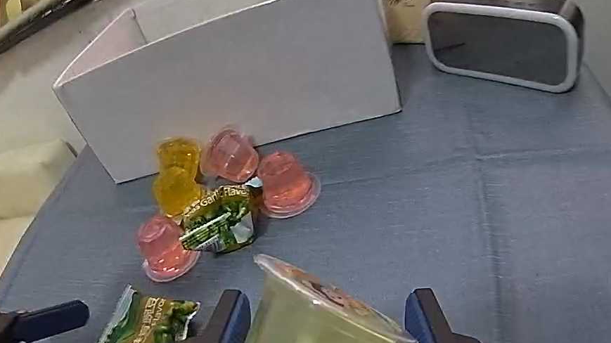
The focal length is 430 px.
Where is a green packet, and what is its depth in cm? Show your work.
Location: (219, 223)
Edge pixels: (183, 213), (256, 216)
Size in the image = sqrt((256 - 183)**2 + (216 - 213)**2) = 73 px
Actual size ~ 4.9 cm
Distance from the camera = focal length * actual size / size in the image = 430 * 4.9 / 73 = 28.9 cm
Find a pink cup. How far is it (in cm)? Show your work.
Location: (157, 238)
Edge pixels: (143, 224), (181, 275)
Size in the image = sqrt((181 - 143)**2 + (275 - 224)**2) = 64 px
Actual size ~ 4.4 cm
Distance from the camera = focal length * actual size / size in the image = 430 * 4.4 / 64 = 29.6 cm
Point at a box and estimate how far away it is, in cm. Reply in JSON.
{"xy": [274, 45], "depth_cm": 30.6}
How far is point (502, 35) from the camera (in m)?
0.309
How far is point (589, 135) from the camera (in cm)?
26.9
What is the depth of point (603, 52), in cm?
55.0
